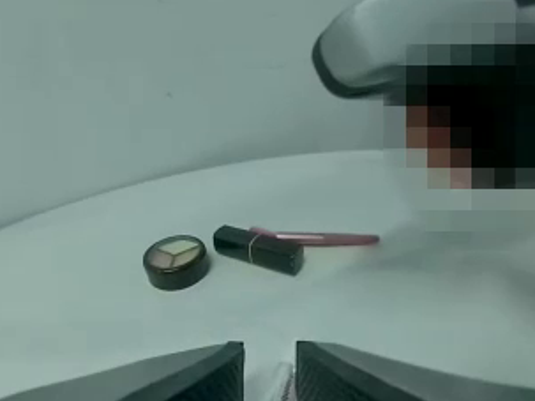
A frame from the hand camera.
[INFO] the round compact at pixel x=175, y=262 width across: 4.5 cm.
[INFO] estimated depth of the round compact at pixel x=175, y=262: 18.8 cm.
